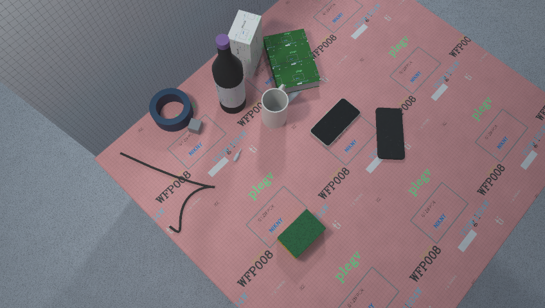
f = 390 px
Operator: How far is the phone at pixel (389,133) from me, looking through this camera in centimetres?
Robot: 110.2
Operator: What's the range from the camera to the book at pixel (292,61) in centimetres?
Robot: 114.1
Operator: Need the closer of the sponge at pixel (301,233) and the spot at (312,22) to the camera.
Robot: sponge at pixel (301,233)
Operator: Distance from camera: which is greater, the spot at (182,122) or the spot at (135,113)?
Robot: spot at (135,113)
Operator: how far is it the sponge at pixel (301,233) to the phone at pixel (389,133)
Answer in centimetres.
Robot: 38.5
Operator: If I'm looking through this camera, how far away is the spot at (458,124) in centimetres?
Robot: 112.4
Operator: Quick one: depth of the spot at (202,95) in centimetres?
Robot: 114.0
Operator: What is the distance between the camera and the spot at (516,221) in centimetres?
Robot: 103.6
